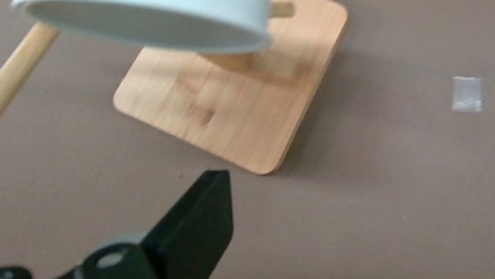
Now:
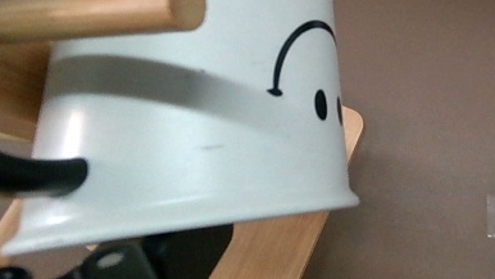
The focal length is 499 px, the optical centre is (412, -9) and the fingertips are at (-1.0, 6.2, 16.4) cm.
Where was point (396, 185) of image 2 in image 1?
[375, 67]
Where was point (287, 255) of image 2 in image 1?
[281, 119]
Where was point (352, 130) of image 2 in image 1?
[335, 19]
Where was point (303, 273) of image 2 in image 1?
[294, 134]
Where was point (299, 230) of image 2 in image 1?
[290, 101]
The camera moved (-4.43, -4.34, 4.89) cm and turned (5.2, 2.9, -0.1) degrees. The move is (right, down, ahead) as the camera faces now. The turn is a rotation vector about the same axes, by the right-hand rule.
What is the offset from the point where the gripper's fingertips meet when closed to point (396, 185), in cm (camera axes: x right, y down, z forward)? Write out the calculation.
Same point in image 1: (375, 67)
Lens distortion: small
With the camera's turn undone = (375, 67) rotated by (-5.2, -2.9, 0.1) degrees = (348, 115)
Parallax in y = 115 - 185 = -70 px
Pixels from centre = 115 - (-9) = 124 px
Depth = (focal length * move down - pixels from centre * move ahead) / parallax = (499 * (-4.34) - 124 * 4.89) / (-70) = (-2165.66 - 606.36) / (-70) = -2772.02 / (-70) = 39.6 cm
Right of the camera = (x - centre x) * depth / focal length = (396 - 412) * 39.6 / 499 = -1.3 cm
Down from the camera = (y - centre y) * depth / focal length = (185 - (-9)) * 39.6 / 499 = 15.4 cm
From the fingertips = (right, down, depth) - fingertips = (-1.3, 15.4, 39.6) - (-1.0, 6.2, 16.4) = (-0.3, 9.2, 23.2) cm
Between the fingers? no
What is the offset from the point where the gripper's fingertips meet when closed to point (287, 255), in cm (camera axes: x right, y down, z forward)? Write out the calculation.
Same point in image 1: (281, 119)
Lens distortion: small
With the camera's turn undone = (281, 119) rotated by (-5.2, -2.9, 0.1) degrees = (249, 171)
Parallax in y = 171 - 255 = -84 px
Pixels from centre = 171 - (-9) = 180 px
Depth = (focal length * move down - pixels from centre * move ahead) / parallax = (499 * (-4.34) - 180 * 4.89) / (-84) = (-2165.66 - 880.2) / (-84) = -3045.86 / (-84) = 36.3 cm
Right of the camera ≈ -9.1 cm
Down from the camera ≈ 19.4 cm
From the fingertips = (right, down, depth) - fingertips = (-9.1, 19.4, 36.3) - (-1.0, 6.2, 16.4) = (-8.1, 13.2, 19.9) cm
Between the fingers? no
